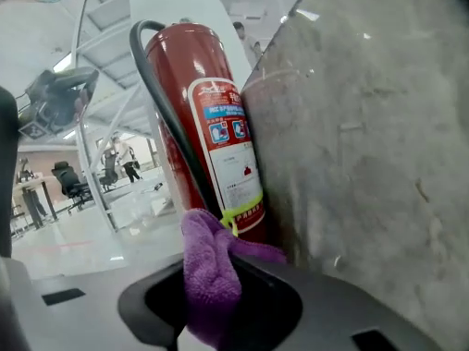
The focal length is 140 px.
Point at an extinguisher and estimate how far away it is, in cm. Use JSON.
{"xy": [184, 70], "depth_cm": 13.2}
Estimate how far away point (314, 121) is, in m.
0.080
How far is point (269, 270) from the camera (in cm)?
7.0
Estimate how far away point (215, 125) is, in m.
0.143
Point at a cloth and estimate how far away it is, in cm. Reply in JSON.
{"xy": [211, 280], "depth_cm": 6.9}
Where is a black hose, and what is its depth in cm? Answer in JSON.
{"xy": [167, 114], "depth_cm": 12.0}
